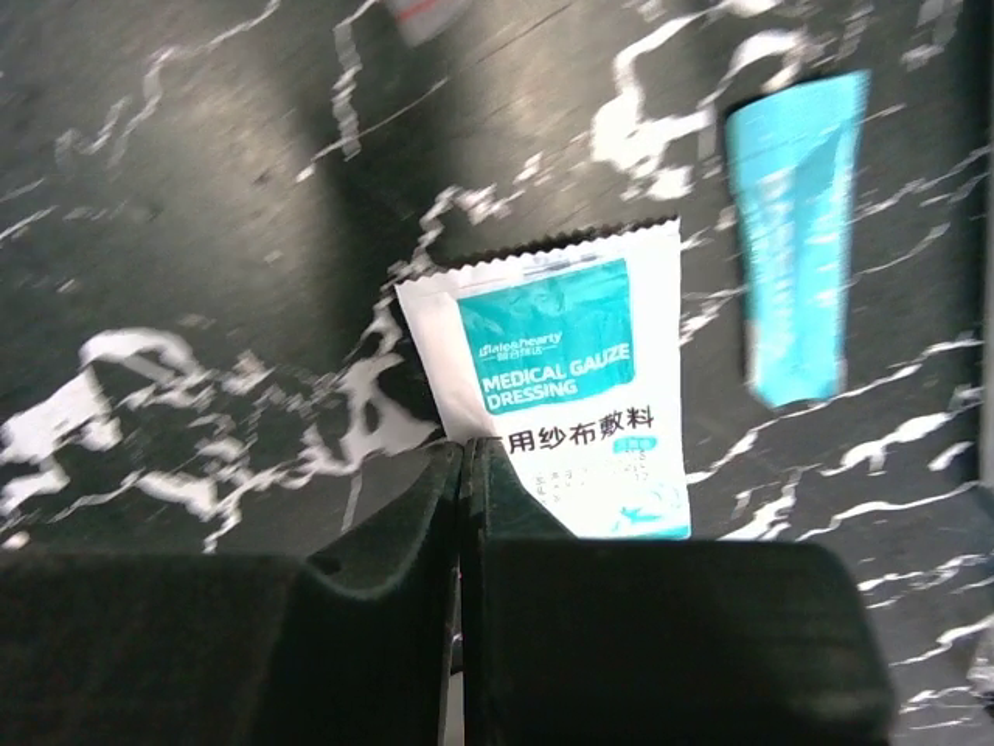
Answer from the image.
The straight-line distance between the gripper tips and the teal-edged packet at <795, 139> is 4 inches.
